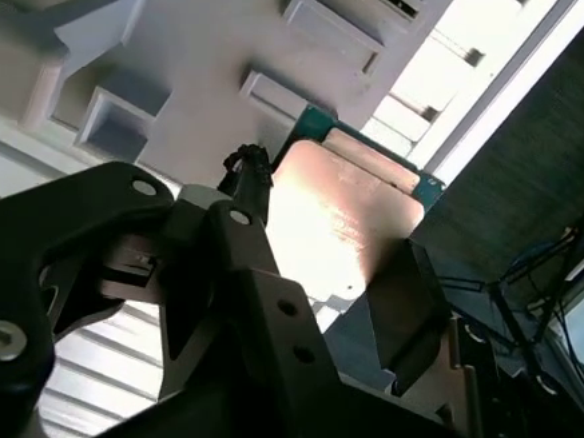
depth of the cpu at <344, 211> -> Around 150 millimeters.
distance the cpu at <344, 211> and point <525, 174> -> Around 1218 millimeters.
I'd like the distance from the camera to point <401, 363>. -> Around 133 millimeters.
How far back from the lens is point <572, 281>? -> Around 1237 millimeters.
what is distance of point <525, 174> to the camera -> Around 1241 millimeters.
Point <190, 226> — depth? -> Around 112 millimeters.
whats closer to the camera point <96, 127> or point <445, 279> -> Point <96, 127>.
